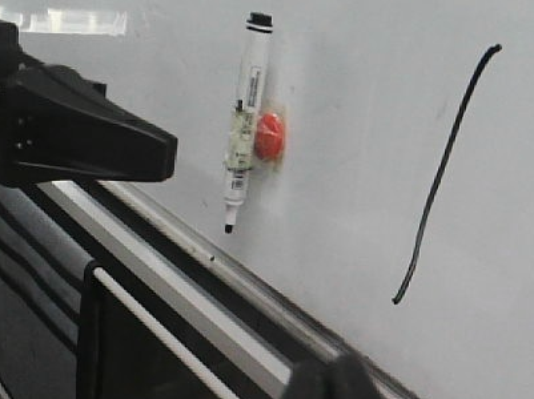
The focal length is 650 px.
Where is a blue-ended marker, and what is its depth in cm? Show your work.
Pixel: (260, 25)
Edge pixels: (227, 233), (261, 14)
Span in pixels = √((261 - 227)² + (233 - 14)²) = 222 px
Actual span ≈ 13.7 cm
Depth = focal length · actual span / span in pixels = 650 · 13.7 / 222 = 40.1 cm
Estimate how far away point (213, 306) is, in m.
0.487
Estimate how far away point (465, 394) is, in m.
0.327
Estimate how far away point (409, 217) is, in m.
0.334
